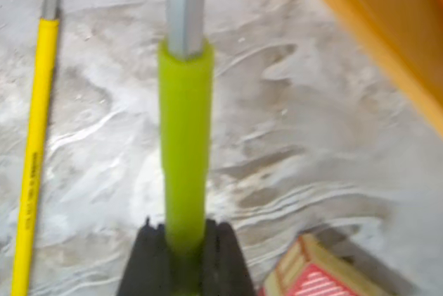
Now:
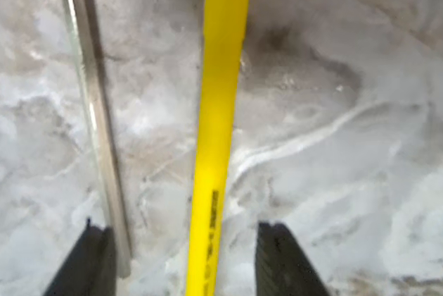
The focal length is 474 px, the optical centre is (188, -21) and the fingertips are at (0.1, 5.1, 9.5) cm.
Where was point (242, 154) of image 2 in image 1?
[54, 139]
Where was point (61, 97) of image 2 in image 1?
out of view
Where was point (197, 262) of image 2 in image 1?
[23, 202]
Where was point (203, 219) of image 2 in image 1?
[28, 172]
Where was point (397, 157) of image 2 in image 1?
[132, 144]
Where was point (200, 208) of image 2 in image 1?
[27, 165]
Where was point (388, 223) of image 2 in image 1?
[132, 188]
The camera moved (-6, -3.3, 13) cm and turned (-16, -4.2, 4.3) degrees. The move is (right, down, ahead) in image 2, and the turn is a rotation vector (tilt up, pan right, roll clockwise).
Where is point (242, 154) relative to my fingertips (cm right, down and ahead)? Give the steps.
Same point in image 1: (54, 139)
Lens distortion: small
Corrected for the turn = (54, 139) rotated by (16, 4.2, -4.3) degrees = (104, 7)
Shift in y = 7 − 154 = -147 px
Pixels from centre = 7 − (-21) = 28 px
Depth = (focal length × move down − pixels from centre × move ahead) ÷ shift = (474 × (-3.3) − 28 × 13) ÷ (-147) = (-1564.2 − 364) ÷ (-147) = -1928.2 ÷ (-147) = 13.1 cm
Right of the camera ≈ 1.5 cm
Down from the camera ≈ 4.5 cm
From the fingertips = (right, down, depth) − fingertips = (1.5, 4.5, 13.1) − (0.1, 5.1, 9.5) = (1.4, -0.6, 3.6) cm
Between the fingers? no
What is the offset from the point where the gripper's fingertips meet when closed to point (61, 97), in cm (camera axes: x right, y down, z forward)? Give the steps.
Same point in image 1: out of view, so can't triangulate
Depth ≈ 12.1 cm
Right of the camera ≈ -3.2 cm
Down from the camera ≈ 2.8 cm
From the fingertips = (right, down, depth) − fingertips = (-3.2, 2.8, 12.1) − (0.1, 5.1, 9.5) = (-3.3, -2.3, 2.6) cm
Between the fingers? no
